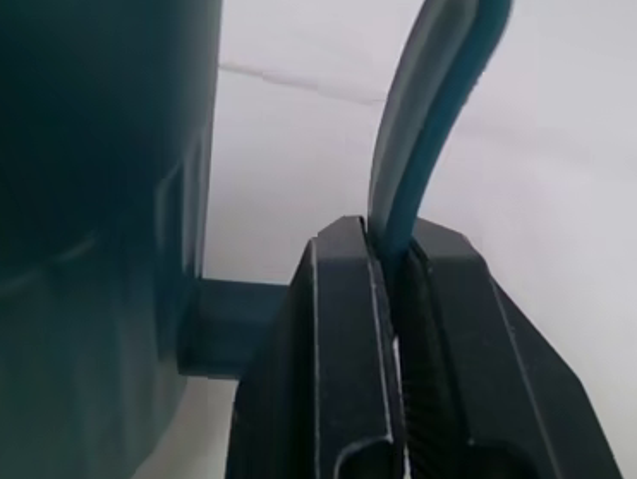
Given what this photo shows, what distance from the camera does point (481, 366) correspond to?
63 millimetres

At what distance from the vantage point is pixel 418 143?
0.070 m

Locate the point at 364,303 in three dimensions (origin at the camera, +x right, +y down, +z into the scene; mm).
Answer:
(5, 6, 69)

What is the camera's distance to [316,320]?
0.066 meters

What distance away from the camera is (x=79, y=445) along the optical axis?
84 mm

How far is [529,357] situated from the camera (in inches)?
2.57

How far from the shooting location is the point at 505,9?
0.060m

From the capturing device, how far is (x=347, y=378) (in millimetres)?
62

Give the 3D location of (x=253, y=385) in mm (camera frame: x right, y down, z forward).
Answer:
(-6, 14, 65)

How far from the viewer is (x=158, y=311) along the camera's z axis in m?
0.083

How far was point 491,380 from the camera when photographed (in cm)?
6.2
